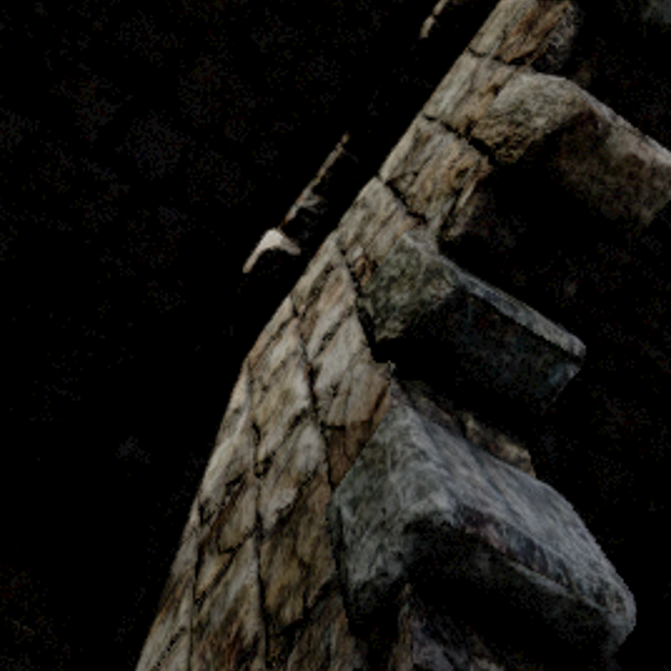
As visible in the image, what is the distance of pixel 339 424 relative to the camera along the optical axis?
347 centimetres

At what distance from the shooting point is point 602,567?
2.78 metres

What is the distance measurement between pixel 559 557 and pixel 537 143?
164cm

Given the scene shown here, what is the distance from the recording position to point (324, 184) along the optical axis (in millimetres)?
5064

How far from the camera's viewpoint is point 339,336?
401cm

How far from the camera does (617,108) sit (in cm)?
380

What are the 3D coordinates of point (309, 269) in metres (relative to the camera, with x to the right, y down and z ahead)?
(-0.17, -0.45, 5.15)

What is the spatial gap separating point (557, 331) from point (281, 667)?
168cm

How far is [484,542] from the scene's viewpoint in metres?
2.46

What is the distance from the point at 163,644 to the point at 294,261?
88.9 inches

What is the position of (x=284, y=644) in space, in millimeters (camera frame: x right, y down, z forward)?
(-160, 992, 2948)

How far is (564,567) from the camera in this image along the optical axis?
8.54 feet

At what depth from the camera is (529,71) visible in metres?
3.67

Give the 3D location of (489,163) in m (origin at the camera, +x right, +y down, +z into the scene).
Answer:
(0.70, -0.79, 3.55)

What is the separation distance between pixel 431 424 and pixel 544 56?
1893 millimetres

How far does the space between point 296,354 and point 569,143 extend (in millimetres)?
1896

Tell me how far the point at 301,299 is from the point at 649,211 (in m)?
2.18

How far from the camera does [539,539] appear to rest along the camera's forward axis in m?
2.63
